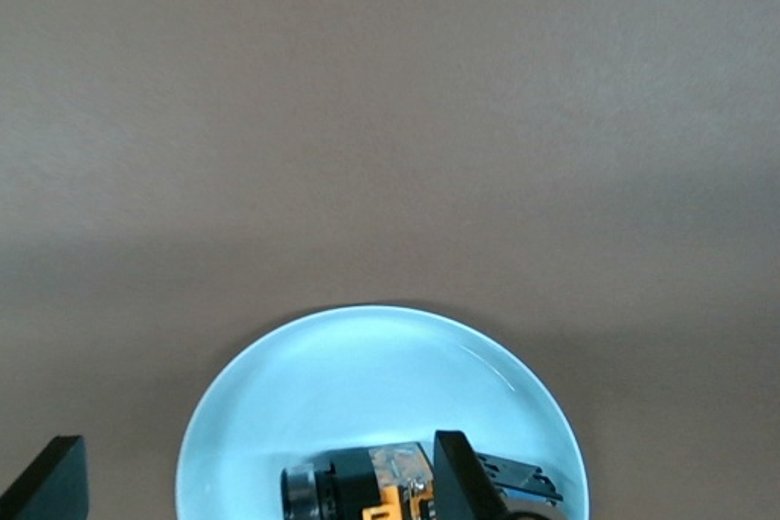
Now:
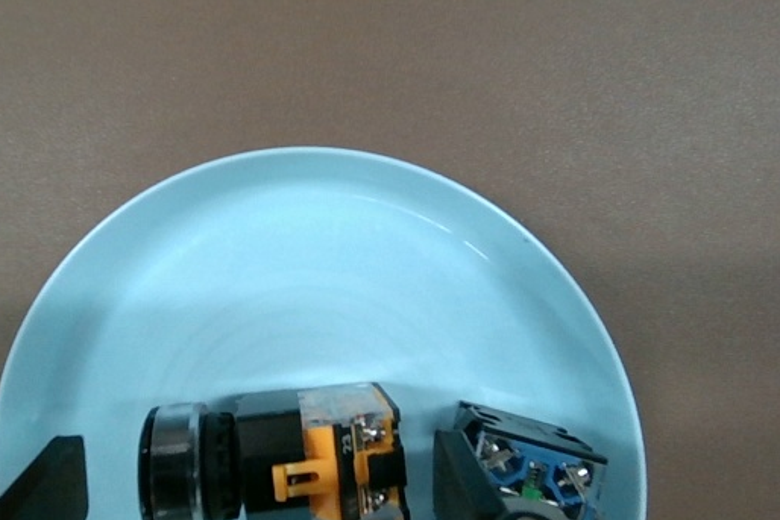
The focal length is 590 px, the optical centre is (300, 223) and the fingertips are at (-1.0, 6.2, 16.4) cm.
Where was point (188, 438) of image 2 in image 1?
[310, 491]
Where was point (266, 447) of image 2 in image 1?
[358, 497]
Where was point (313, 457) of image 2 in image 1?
[386, 503]
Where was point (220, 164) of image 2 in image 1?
[318, 315]
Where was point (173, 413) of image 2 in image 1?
[297, 472]
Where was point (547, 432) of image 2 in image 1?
[528, 476]
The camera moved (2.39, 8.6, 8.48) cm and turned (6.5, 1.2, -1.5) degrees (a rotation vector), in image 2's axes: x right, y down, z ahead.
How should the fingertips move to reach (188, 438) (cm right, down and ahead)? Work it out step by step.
Match in image 1: (310, 491)
Lens distortion: small
With the camera's turn undone = (310, 491) rotated by (-6.5, -1.2, 1.5) degrees = (290, 577)
Shift in y = 577 - 438 = 139 px
Pixels from centre = 577 - 223 = 354 px
Depth = (focal length * move down - pixels from centre * move ahead) / shift = (590 * 8.6 - 354 * 8.48) / 139 = (5074 - 3001.92) / 139 = 2072.08 / 139 = 14.9 cm
Right of the camera = (x - centre x) * depth / focal length = (188 - 300) * 14.9 / 590 = -2.8 cm
Down from the camera = (y - centre y) * depth / focal length = (438 - 223) * 14.9 / 590 = 5.4 cm
From the fingertips = (right, down, depth) - fingertips = (-2.8, 5.4, 14.9) - (-1.0, 6.2, 16.4) = (-1.8, -0.8, -1.5) cm
Between the fingers? yes
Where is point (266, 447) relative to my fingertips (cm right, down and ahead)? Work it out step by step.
Match in image 1: (358, 497)
Lens distortion: small
With the camera's turn undone = (358, 497) rotated by (-6.5, -1.2, 1.5) degrees = (340, 584)
Shift in y = 584 - 447 = 137 px
Pixels from centre = 584 - 223 = 361 px
Depth = (focal length * move down - pixels from centre * move ahead) / shift = (590 * 8.6 - 361 * 8.48) / 137 = (5074 - 3061.28) / 137 = 2012.72 / 137 = 14.7 cm
Right of the camera = (x - centre x) * depth / focal length = (266 - 300) * 14.7 / 590 = -0.8 cm
Down from the camera = (y - centre y) * depth / focal length = (447 - 223) * 14.7 / 590 = 5.6 cm
From the fingertips = (right, down, depth) - fingertips = (-0.8, 5.6, 14.7) - (-1.0, 6.2, 16.4) = (0.2, -0.6, -1.7) cm
Between the fingers? yes
